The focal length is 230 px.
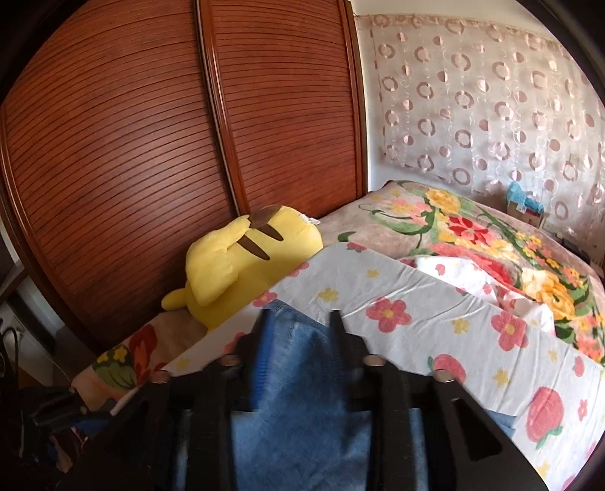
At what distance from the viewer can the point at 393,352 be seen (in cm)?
22.4

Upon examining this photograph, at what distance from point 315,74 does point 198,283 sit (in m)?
0.864

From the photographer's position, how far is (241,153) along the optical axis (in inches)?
26.45

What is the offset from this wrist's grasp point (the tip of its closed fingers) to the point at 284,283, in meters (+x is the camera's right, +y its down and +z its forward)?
(-0.021, 0.000, 0.204)

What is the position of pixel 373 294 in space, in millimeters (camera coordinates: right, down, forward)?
(98, 47, 293)

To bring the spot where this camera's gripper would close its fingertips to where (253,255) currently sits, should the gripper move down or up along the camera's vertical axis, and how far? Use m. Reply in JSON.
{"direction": "up", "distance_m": 0.042}

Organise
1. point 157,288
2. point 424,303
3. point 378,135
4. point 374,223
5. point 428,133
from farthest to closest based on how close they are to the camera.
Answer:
point 378,135, point 428,133, point 374,223, point 157,288, point 424,303

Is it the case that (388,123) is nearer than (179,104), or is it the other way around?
(179,104)

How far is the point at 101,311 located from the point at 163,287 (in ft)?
0.803

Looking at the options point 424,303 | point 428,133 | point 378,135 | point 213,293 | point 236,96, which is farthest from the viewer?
point 378,135

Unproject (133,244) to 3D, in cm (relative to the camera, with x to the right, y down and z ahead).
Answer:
(-48.6, -4.1, 56.8)

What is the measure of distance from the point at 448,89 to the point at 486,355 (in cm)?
188.0

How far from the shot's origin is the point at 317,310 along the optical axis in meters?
0.286

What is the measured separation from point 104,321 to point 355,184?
4.153 feet

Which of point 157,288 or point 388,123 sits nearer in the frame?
point 157,288

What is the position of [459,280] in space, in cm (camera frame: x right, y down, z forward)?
(43.8, 5.9, 52.7)

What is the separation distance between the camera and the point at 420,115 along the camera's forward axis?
143.3cm

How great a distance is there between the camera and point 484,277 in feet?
1.716

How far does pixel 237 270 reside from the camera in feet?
1.668

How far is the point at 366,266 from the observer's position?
13.30 inches

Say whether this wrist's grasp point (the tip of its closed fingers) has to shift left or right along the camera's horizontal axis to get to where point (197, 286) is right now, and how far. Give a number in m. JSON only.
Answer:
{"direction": "left", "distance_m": 0.211}

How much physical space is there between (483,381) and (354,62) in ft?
4.036

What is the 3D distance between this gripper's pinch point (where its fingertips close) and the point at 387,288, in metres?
0.204

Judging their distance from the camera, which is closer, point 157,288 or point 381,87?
point 157,288

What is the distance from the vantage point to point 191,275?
467 millimetres

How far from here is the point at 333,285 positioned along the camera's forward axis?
0.317 metres

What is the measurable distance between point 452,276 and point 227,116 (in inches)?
30.71
